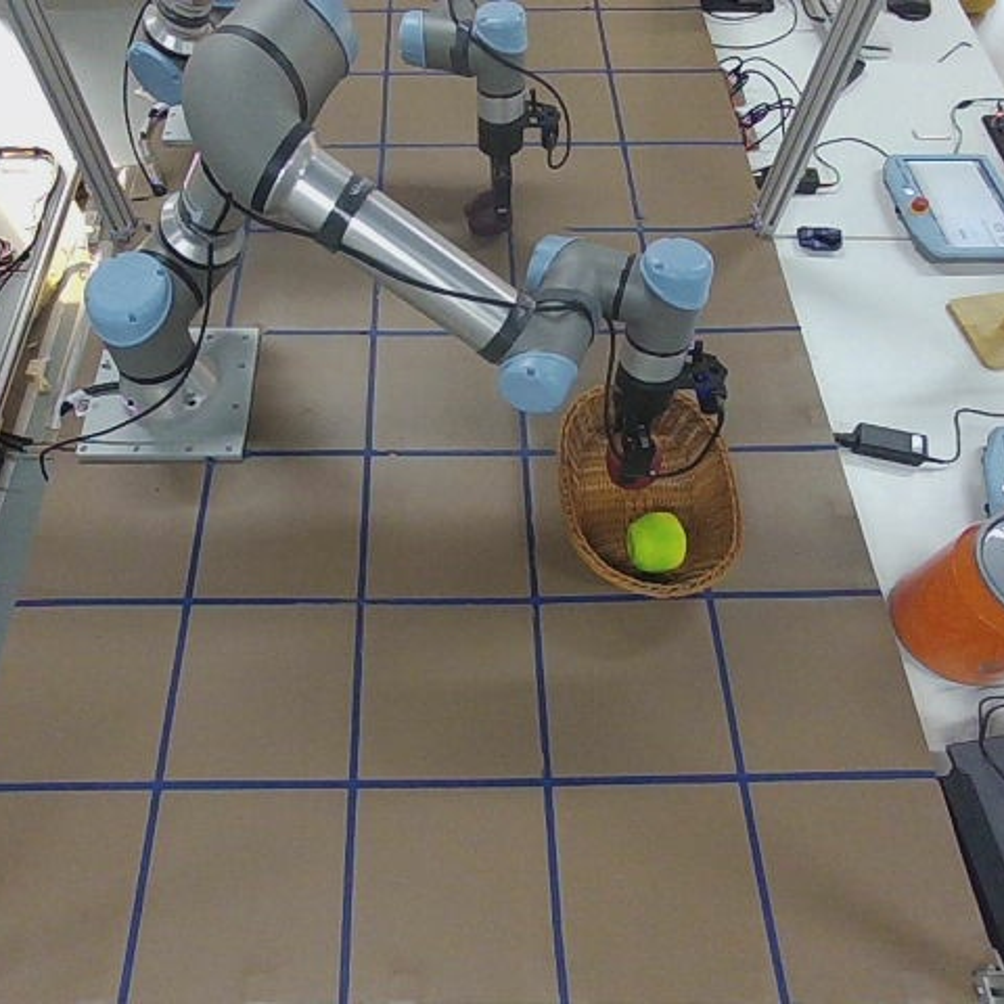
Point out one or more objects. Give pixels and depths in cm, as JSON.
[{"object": "green apple", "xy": [657, 540], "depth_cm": 100.5}, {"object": "black power brick", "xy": [866, 438], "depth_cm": 126.4}, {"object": "aluminium frame post", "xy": [846, 44], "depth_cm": 110.1}, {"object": "small blue device", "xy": [808, 237], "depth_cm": 149.4}]
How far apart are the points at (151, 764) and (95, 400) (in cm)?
57.6
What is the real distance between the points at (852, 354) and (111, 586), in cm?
128.1
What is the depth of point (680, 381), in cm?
91.7
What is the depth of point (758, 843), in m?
0.909
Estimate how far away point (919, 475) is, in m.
1.249
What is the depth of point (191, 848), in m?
0.913
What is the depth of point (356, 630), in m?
1.044
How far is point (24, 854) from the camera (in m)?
0.910
